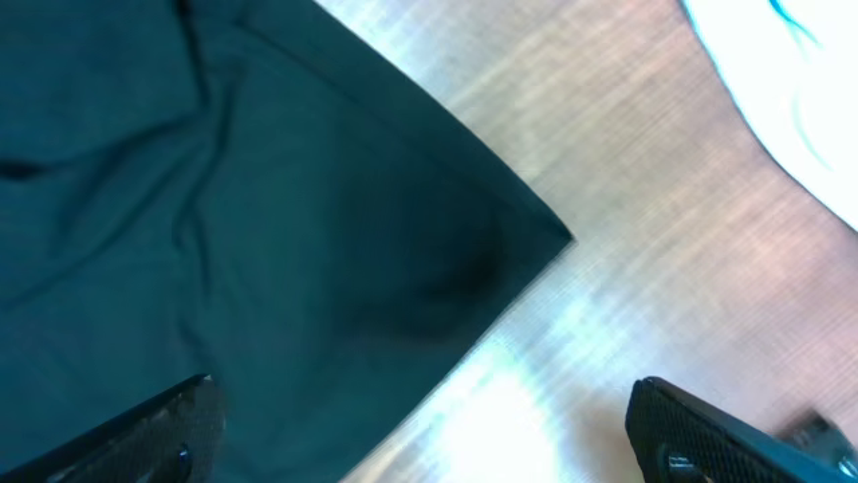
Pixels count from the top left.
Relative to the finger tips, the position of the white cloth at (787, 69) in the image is higher.
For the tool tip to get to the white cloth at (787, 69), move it 234 millimeters to the right, 56 millimeters up and 230 millimeters forward.
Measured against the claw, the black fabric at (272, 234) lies left.
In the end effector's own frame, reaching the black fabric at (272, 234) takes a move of 101 millimeters to the left, 44 millimeters down and 189 millimeters forward.
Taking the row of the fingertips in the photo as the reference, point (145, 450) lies below it.
